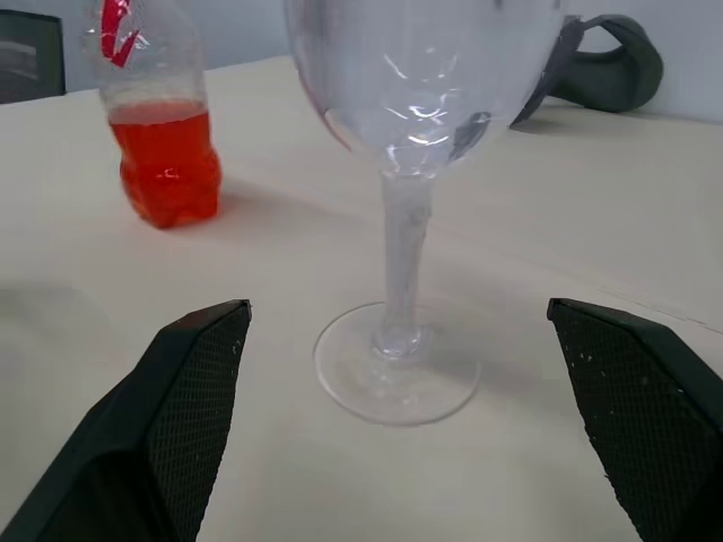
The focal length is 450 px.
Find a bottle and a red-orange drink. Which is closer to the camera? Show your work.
Bottle: pixel (141, 42), depth ≈ 24.1 cm
Red-orange drink: pixel (170, 166), depth ≈ 27.7 cm
Compare the depths: 24.1 < 27.7
Closer: bottle
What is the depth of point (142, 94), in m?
0.25
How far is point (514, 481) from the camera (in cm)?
14.8
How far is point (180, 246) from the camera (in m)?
0.28
